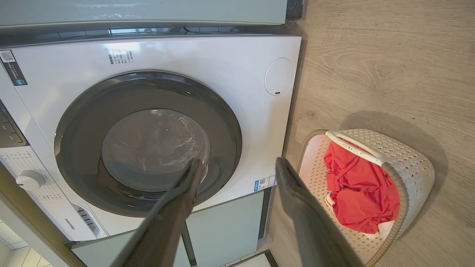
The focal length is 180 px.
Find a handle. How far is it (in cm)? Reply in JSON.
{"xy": [337, 136], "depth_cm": 35.3}
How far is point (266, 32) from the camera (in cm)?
53.7
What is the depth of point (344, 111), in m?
0.490
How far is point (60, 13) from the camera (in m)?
0.350
